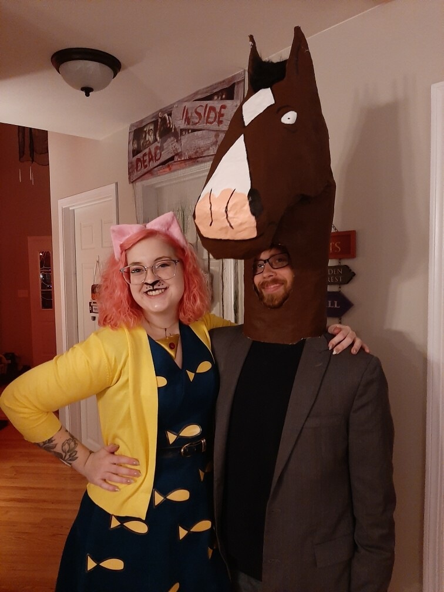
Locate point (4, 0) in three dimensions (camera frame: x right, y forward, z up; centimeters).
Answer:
(-75, 146, 102)

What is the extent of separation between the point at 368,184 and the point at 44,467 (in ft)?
9.98

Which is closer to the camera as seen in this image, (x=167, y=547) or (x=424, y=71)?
(x=167, y=547)

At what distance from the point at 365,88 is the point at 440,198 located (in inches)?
20.5

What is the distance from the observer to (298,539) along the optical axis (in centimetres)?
101

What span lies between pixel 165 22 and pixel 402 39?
2.81 ft

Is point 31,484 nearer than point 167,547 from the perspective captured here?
No

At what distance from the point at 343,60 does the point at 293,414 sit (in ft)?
4.45

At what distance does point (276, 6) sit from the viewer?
4.99ft

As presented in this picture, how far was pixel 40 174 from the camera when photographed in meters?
5.41

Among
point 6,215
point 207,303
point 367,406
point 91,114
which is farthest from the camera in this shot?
point 6,215

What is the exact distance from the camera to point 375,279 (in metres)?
1.56

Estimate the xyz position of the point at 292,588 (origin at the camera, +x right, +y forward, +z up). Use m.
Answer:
(0.17, 1.01, -0.69)

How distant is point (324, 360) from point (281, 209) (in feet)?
1.34

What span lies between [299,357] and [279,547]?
451 mm

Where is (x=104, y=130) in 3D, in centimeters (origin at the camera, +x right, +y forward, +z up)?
(-79, 287, 112)

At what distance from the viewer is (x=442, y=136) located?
4.43 ft

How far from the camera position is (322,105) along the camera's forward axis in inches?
66.5

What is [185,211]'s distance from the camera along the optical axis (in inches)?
100

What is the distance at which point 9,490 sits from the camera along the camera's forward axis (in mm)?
2855

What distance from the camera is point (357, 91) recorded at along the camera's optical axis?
5.19 feet

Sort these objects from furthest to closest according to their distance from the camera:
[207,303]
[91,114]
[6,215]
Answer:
[6,215]
[91,114]
[207,303]

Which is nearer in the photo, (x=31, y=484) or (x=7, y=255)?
(x=31, y=484)
